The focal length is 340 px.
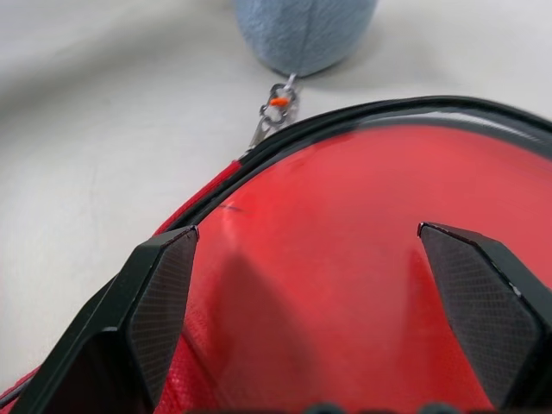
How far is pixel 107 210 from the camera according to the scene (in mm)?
160

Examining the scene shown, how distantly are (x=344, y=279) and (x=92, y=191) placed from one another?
5.22 inches

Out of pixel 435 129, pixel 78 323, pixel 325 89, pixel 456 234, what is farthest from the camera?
pixel 325 89

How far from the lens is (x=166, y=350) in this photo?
7.5 centimetres

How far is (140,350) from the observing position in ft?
0.21

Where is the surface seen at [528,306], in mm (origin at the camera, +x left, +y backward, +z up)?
(-47, -61, -18)

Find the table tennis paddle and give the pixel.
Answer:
[361,215]

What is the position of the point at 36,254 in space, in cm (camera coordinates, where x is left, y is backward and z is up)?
(10.3, -14.8, -2.1)

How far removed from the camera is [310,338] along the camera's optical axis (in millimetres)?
95

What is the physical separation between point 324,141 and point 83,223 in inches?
4.56

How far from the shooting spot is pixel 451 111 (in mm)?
155

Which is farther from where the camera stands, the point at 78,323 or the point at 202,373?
the point at 202,373

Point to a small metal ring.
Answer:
(276, 109)

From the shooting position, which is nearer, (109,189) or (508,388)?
(508,388)

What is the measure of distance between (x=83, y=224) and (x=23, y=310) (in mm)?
42

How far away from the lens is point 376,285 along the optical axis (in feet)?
0.32

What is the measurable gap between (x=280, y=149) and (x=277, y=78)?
80 millimetres

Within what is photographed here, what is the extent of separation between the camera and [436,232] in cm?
9.2

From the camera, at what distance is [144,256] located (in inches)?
2.91
